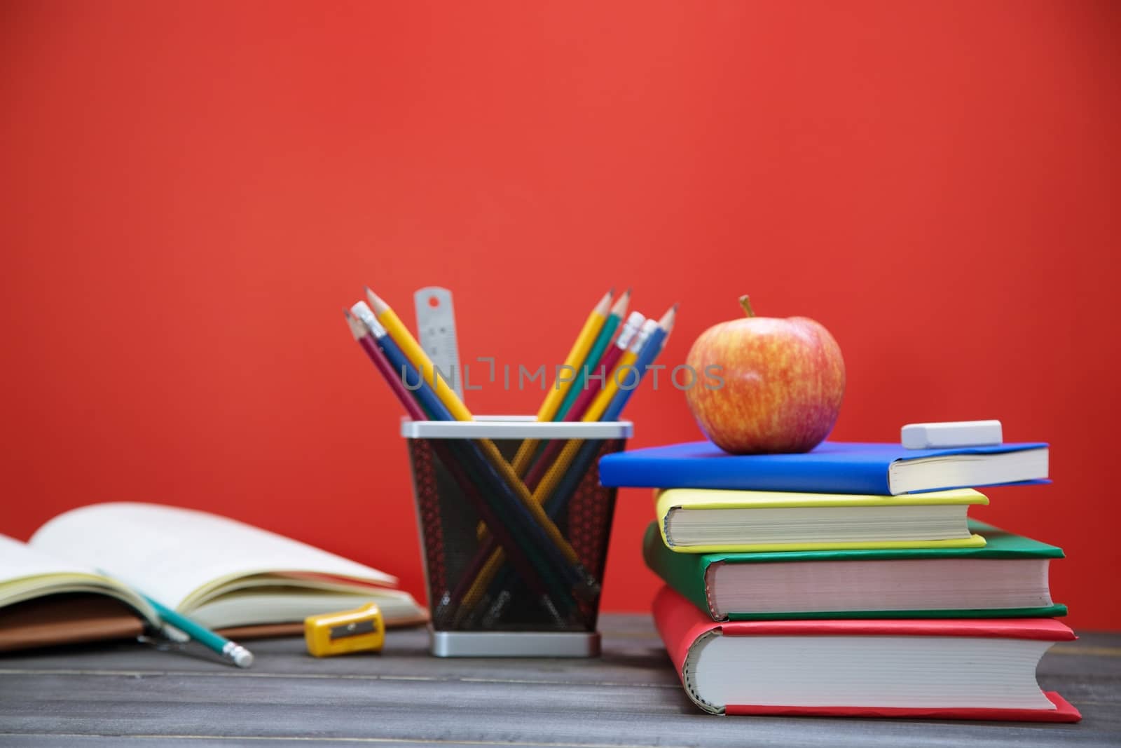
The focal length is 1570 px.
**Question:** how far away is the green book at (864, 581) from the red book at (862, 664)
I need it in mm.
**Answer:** It's about 35 mm.

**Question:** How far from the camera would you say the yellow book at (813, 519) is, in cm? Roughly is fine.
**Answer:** Looks like 68 cm.

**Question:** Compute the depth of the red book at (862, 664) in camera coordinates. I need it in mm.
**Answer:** About 665 mm from the camera.

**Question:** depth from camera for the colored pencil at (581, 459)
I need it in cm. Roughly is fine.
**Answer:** The depth is 78 cm.

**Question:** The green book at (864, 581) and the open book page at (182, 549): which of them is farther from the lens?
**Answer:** I'd go with the open book page.

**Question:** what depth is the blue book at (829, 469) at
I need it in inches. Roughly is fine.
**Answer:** 27 in from the camera.

